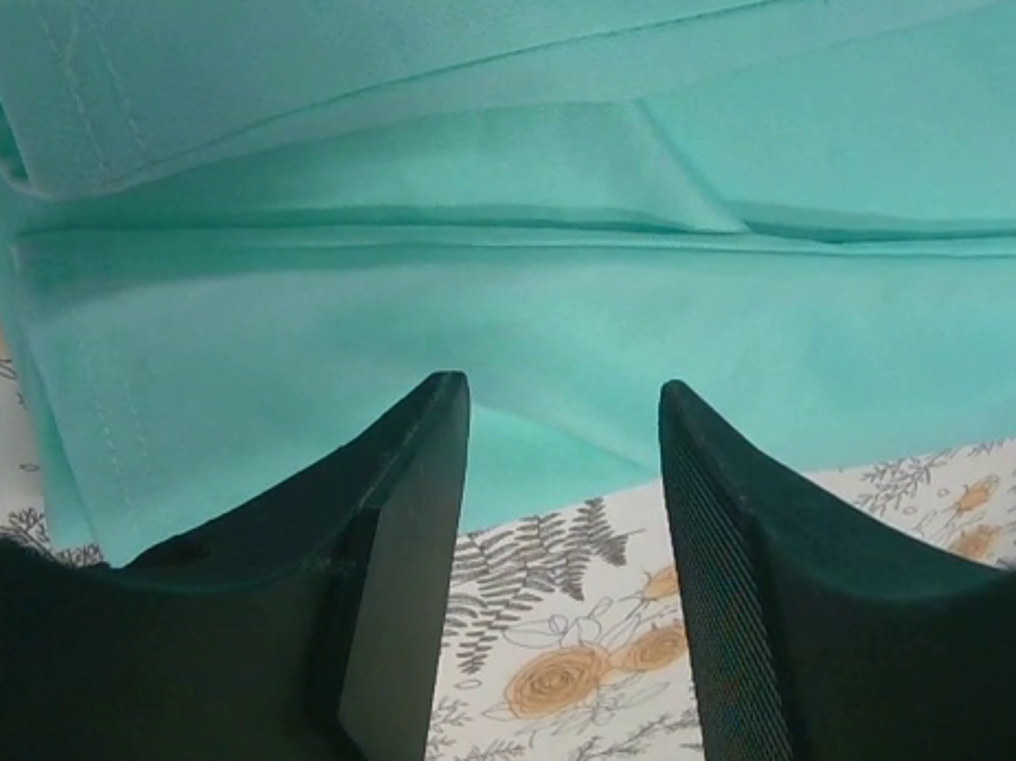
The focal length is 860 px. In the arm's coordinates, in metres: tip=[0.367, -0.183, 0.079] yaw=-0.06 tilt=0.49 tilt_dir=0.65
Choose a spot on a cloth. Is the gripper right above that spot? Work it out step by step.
Cloth: at (881, 60)
Spot straight below the gripper: (465, 243)
Offset right in the picture ≈ 0.107 m
Offset up in the picture ≈ 0.029 m
Picture right, in the arm's axes = (cos(yaw), sin(yaw)) = (cos(-0.06), sin(-0.06)) = (0.998, -0.060)
Picture up, in the arm's axes = (-sin(yaw), cos(yaw)) = (0.060, 0.998)
Move = offset right · picture right + offset up · picture up = 0.107 · (0.998, -0.060) + 0.029 · (0.060, 0.998) = (0.109, 0.023) m
New position = tip + move = (0.367, -0.183) + (0.109, 0.023) = (0.476, -0.160) m
Distance to move = √(0.109² + 0.023²) = 0.111 m
Lined up (within 0.02 m)? 0.111 ≥ 0.02, so no
